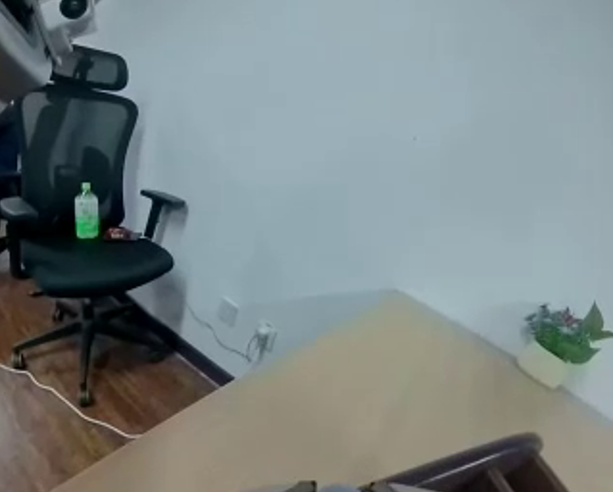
Judging by eye, the small potted plant at (563, 335) is 0.472 meters from the camera.
The front-to-back separation from the spot at (439, 471) back to the black office chair at (95, 264) is 0.812 meters.
The camera sees the spot at (208, 441) at a depth of 0.176 meters.
